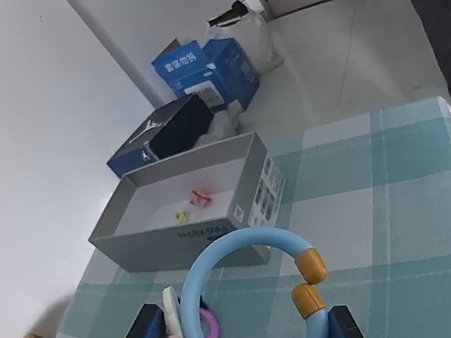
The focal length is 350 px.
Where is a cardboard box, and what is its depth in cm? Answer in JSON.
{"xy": [172, 130], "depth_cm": 112.7}
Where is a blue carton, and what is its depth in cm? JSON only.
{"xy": [216, 71], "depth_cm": 133.2}
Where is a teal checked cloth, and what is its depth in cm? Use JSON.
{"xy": [390, 194], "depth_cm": 26.2}
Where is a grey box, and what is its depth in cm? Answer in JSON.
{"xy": [140, 246], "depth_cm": 31.5}
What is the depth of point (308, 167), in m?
0.334
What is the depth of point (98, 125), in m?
1.185
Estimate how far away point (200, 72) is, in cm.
135.6
